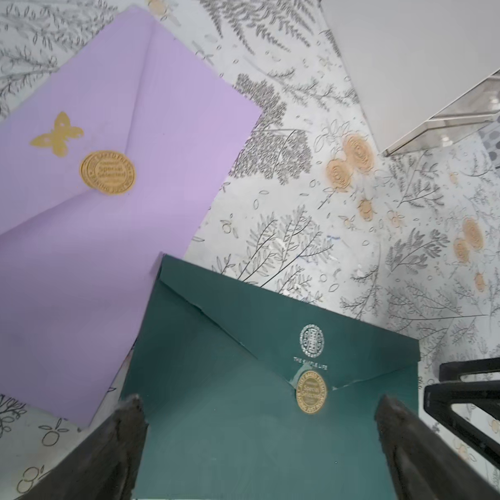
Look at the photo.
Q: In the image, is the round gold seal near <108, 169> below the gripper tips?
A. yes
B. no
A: B
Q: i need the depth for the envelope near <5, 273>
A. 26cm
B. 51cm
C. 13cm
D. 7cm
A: C
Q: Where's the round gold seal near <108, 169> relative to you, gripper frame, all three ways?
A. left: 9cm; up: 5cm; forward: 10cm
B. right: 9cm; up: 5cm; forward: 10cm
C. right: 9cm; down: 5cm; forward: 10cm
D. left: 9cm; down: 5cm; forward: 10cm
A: A
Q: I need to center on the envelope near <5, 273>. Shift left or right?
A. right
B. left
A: B
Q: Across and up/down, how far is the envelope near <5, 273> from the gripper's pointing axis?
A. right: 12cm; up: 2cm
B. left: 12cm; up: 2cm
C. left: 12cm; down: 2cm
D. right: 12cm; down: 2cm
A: B
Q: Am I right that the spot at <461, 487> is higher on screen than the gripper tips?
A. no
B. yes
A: A
